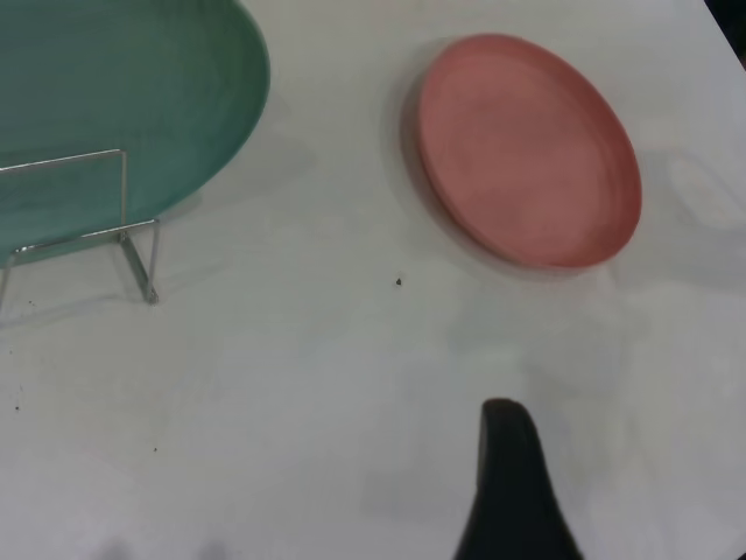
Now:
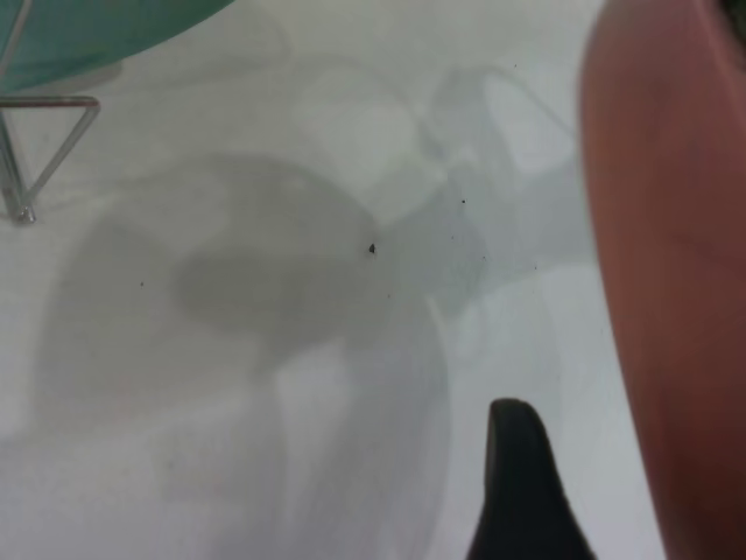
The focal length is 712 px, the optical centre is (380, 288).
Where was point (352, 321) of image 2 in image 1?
[364, 413]
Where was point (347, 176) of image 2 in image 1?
[347, 320]
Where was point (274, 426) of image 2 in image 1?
[317, 488]
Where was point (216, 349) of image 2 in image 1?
[272, 442]
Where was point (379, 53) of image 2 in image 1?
[357, 238]
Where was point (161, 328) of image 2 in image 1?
[236, 433]
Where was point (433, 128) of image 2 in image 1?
[405, 277]
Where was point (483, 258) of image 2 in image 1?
[459, 356]
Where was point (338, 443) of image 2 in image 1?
[365, 497]
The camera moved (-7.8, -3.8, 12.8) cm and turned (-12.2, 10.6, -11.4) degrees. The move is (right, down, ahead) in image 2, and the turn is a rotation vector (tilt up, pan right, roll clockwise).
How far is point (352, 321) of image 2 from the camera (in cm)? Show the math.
Match in image 1: (364, 413)
Lens distortion: small
Without the rotation = (364, 413) rotated by (12.2, -10.6, 11.4) degrees = (222, 243)
Shift in x = 222 - 352 = -130 px
Pixels from centre = 222 - 380 = -158 px
Depth = (focal length × move right - pixels from centre × move ahead) / shift = (712 × (-7.8) - (-158) × 12.8) / (-130) = (-5553.6 - (-2022.4)) / (-130) = -3531.2 / (-130) = 27.2 cm
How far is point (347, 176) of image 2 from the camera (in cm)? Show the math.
Match in image 1: (347, 320)
Lens distortion: small
Without the rotation = (347, 320) rotated by (12.2, -10.6, 11.4) degrees = (221, 146)
Shift in x = 221 - 347 = -126 px
Pixels from centre = 221 - 380 = -159 px
Depth = (focal length × move right - pixels from centre × move ahead) / shift = (712 × (-7.8) - (-159) × 12.8) / (-126) = (-5553.6 - (-2035.2)) / (-126) = -3518.4 / (-126) = 27.9 cm
